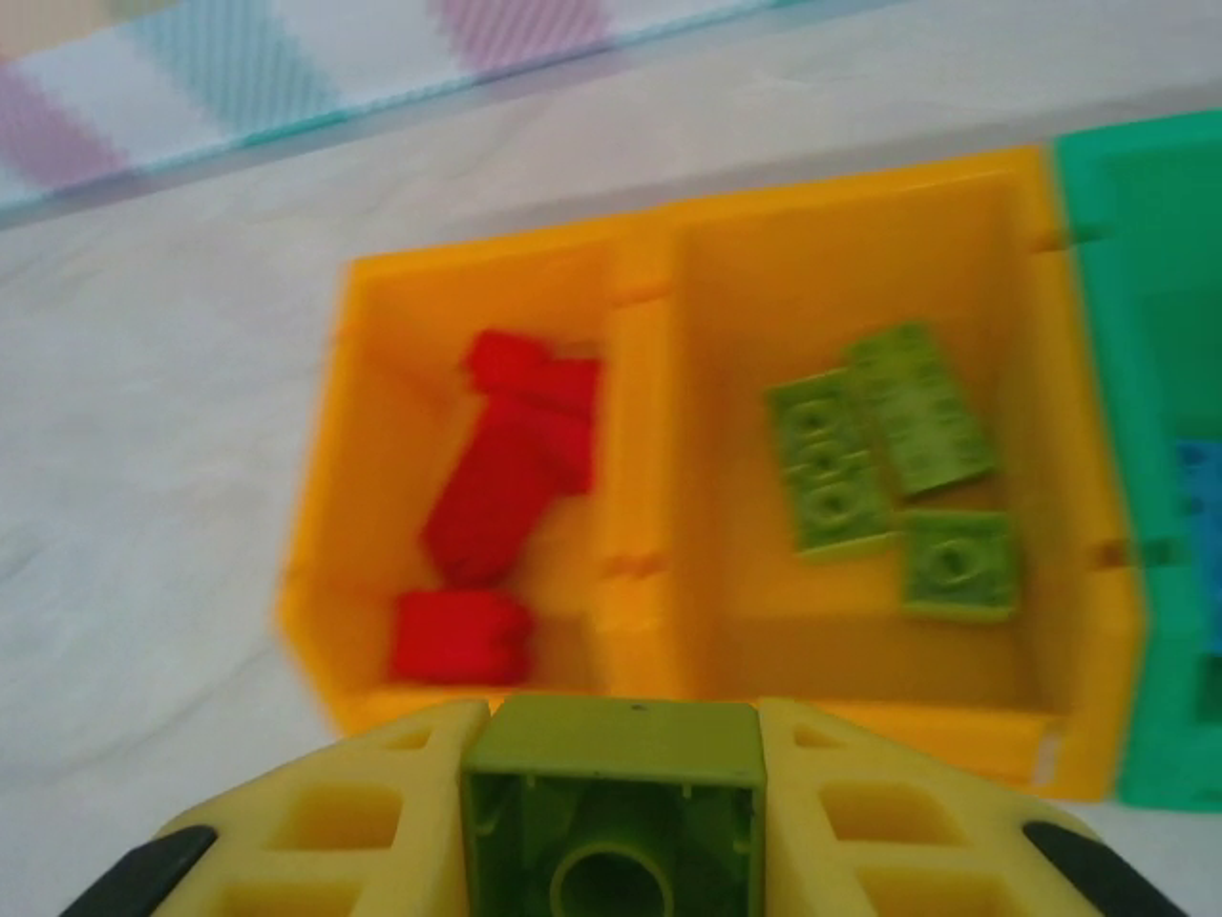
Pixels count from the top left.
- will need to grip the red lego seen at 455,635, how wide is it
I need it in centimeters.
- My estimate is 3.2 centimeters.
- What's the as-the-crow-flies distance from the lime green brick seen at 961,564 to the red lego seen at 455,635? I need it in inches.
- Just about 6.7 inches.
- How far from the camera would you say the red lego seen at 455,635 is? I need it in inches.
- I'd estimate 10.6 inches.
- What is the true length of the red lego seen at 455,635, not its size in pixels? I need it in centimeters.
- I'd guess 4.9 centimeters.
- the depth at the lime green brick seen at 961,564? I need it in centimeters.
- 23.2 centimeters or so.
